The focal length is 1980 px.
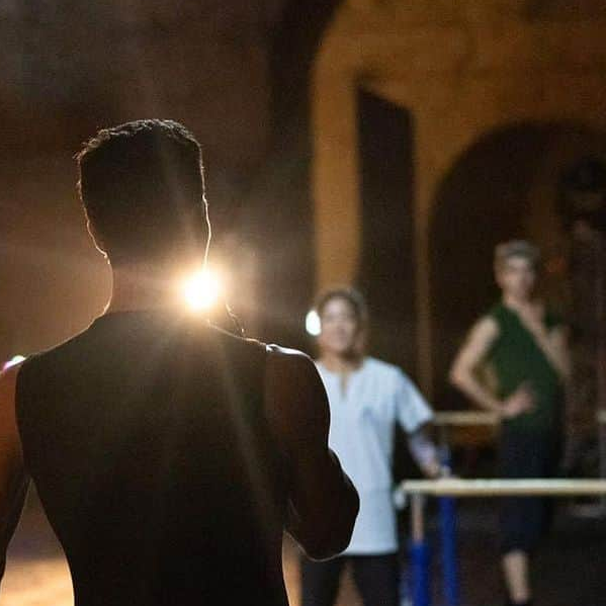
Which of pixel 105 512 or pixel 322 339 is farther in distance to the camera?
pixel 322 339

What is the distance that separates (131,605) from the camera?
7.47ft

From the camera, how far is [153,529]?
2.28 metres

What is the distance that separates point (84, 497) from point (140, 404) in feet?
0.42

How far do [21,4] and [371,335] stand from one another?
390 cm

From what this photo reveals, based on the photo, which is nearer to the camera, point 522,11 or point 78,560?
point 78,560

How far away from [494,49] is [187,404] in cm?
1592

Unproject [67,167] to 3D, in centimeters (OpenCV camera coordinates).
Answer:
(-185, -107, 1560)

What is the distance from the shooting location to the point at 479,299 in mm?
18359

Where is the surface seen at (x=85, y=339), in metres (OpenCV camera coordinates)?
(-0.26, 0.04, 2.34)

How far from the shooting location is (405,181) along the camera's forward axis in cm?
1731

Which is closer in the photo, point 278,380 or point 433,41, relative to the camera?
point 278,380

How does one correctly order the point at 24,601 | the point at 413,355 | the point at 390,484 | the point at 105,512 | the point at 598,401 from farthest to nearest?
the point at 413,355
the point at 598,401
the point at 24,601
the point at 390,484
the point at 105,512

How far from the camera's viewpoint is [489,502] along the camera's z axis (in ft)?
47.7

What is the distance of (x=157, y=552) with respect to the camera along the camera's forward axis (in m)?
2.27

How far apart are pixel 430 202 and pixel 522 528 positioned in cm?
962

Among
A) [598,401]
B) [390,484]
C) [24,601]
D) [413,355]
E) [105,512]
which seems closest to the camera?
[105,512]

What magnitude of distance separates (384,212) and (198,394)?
14.5 m

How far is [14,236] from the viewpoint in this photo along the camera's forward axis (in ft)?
51.4

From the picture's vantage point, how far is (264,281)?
51.1ft

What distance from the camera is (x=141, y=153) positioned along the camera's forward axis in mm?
2313

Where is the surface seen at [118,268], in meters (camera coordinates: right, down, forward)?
(-0.22, -0.04, 2.35)

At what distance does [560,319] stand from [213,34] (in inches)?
269
